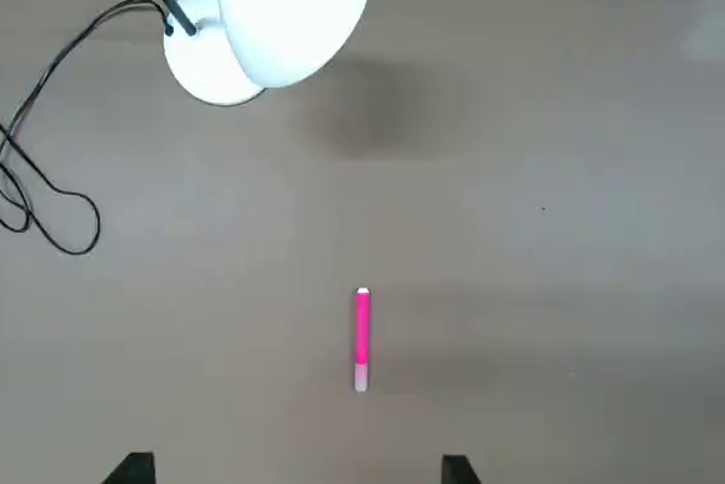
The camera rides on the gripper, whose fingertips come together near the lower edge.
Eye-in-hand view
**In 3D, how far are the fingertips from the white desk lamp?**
The gap between the jaw tips and the white desk lamp is about 0.295 meters.

